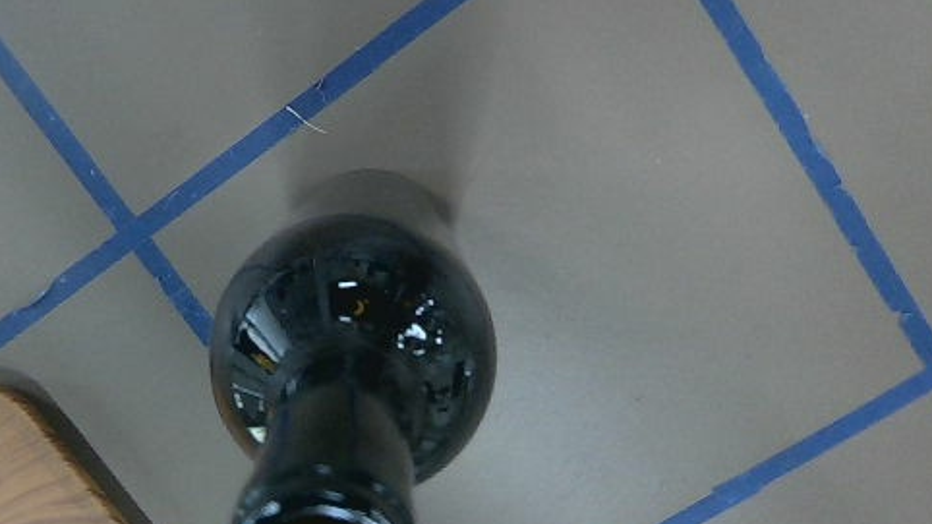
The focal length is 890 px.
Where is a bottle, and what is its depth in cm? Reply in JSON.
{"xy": [352, 360], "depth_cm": 19.0}
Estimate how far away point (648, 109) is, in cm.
35.1
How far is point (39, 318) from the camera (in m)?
0.390
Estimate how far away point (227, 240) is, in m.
0.376
